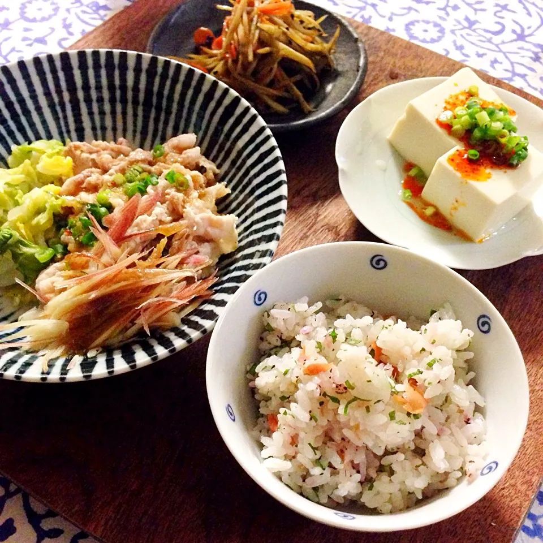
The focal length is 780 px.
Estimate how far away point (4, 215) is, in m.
0.410
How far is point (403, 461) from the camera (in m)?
0.304
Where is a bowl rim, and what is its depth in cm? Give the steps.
Position in the image: (318, 508)
Opposite edges: (255, 275), (434, 521)
Size in the image = √((434 - 255)² + (521 - 275)²) = 304 px
True size ≈ 11.3 cm
Distance = focal length × true size / size in the image = 780 × 11.3 / 304 = 29.0 cm
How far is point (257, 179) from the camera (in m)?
0.406
